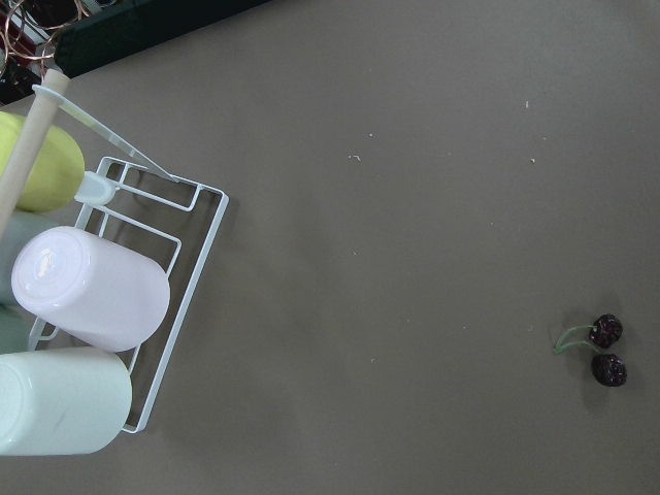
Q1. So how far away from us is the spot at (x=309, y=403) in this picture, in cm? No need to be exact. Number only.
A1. 41

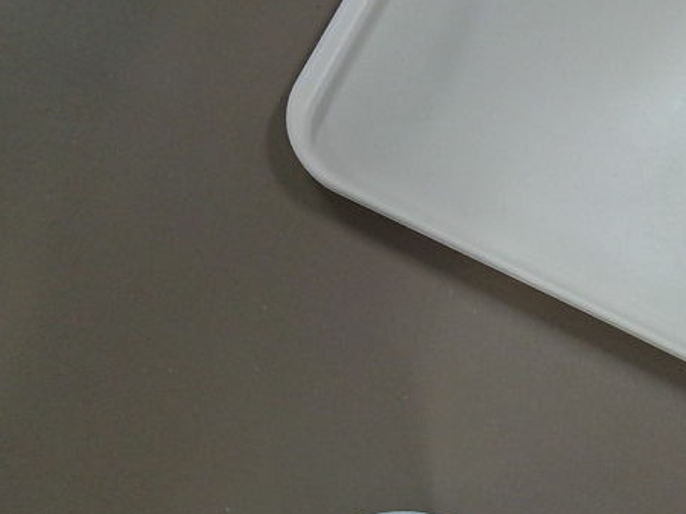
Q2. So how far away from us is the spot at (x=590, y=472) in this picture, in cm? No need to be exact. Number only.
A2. 27

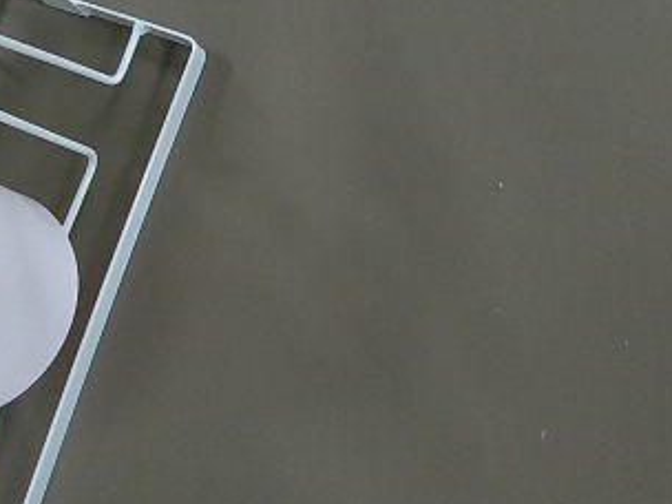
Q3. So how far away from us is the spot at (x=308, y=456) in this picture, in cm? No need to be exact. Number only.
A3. 40

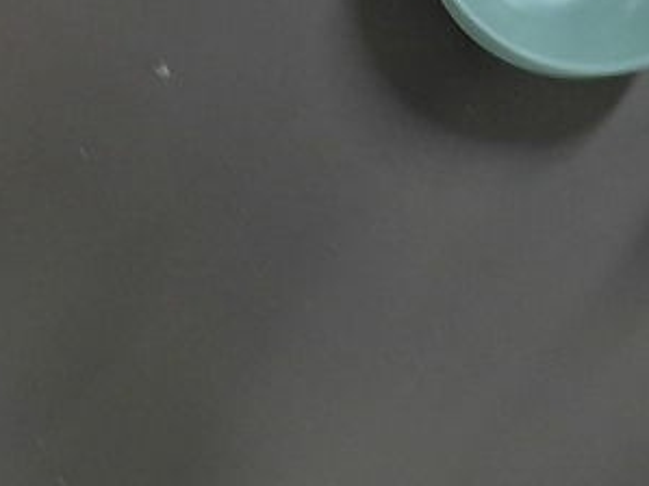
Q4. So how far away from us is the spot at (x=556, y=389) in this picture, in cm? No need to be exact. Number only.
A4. 43

